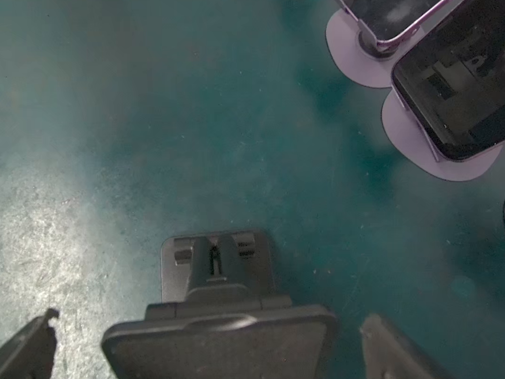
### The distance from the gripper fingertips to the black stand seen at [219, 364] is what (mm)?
12 millimetres.

